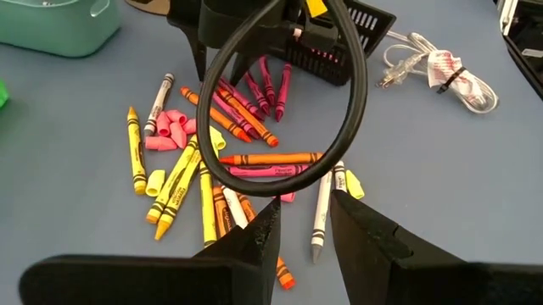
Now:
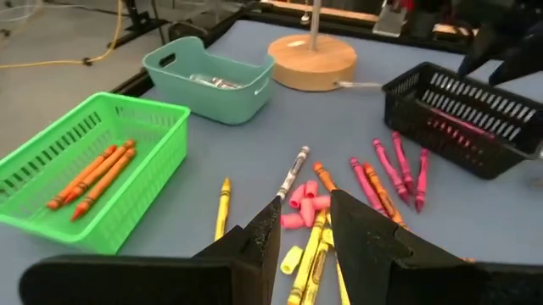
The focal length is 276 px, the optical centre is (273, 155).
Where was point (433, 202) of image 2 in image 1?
[291, 110]
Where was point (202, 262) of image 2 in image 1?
on the gripper
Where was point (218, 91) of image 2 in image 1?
[33, 10]
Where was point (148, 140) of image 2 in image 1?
out of view
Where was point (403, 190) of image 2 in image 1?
[264, 102]
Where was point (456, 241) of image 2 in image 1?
[309, 141]
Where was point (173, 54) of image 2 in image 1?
out of view
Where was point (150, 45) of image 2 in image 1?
out of view
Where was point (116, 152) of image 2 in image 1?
out of view
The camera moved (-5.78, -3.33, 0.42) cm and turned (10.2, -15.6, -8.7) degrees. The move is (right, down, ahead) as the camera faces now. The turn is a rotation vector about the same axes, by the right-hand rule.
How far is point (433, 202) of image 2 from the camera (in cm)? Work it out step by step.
Same point in image 1: (291, 110)
Lens distortion: small
With the camera's turn undone = (291, 110) rotated by (-10.2, 15.6, 8.7) degrees = (372, 168)
Disparity in x = 372 − 433 = -61 px
Pixels from centre = 372 − 273 = 99 px
Depth = (focal length × move right − pixels from centre × move ahead) / disparity = (276 × (-5.78) − 99 × 0.42) / (-61) = (-1595.28 − 41.58) / (-61) = -1636.86 / (-61) = 26.8 cm
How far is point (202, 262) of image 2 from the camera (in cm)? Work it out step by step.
Same point in image 1: it moves with the camera, so can't triangulate
Depth ≈ 3.6 cm
